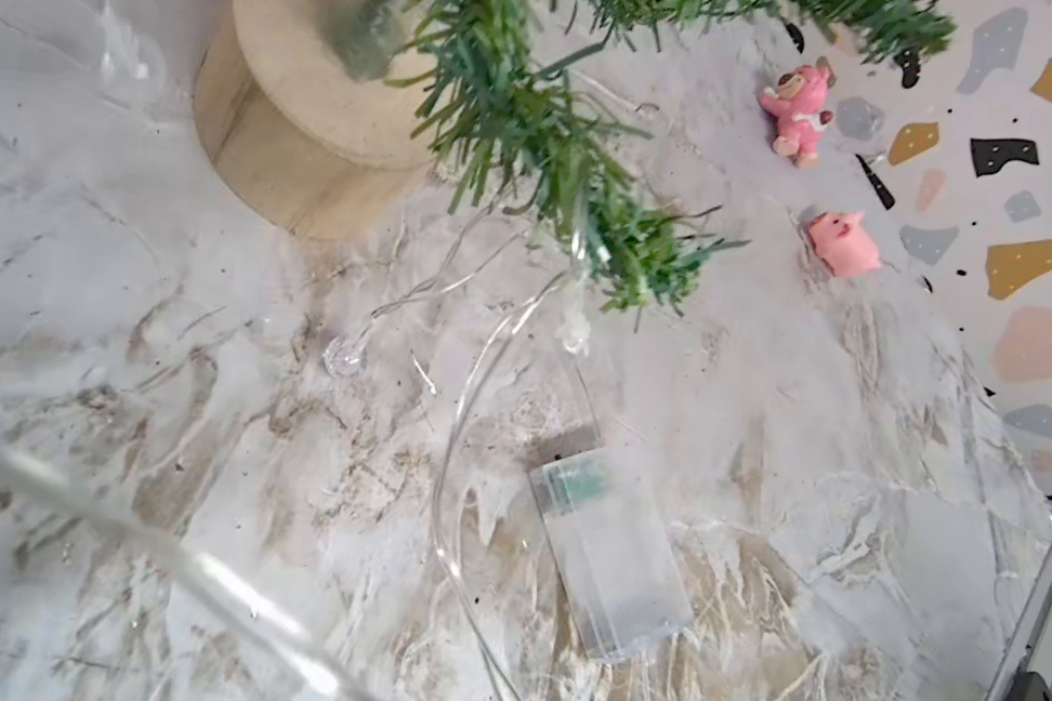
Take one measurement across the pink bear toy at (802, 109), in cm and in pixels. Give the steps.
Real size: about 6.2 cm
Edge pixels: (792, 71), (817, 160)
Apparent size = sqrt((817 - 792)^2 + (160 - 71)^2) = 92 px
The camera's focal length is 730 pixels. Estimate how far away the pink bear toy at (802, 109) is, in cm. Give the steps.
Distance = focal length * real size / apparent size = 730 * 6.2 / 92 = 49.2 cm
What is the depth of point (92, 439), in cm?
22.3
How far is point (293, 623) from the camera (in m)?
0.237
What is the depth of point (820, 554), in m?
0.397
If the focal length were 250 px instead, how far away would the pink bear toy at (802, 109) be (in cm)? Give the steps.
Distance = focal length * real size / apparent size = 250 * 6.2 / 92 = 16.8 cm
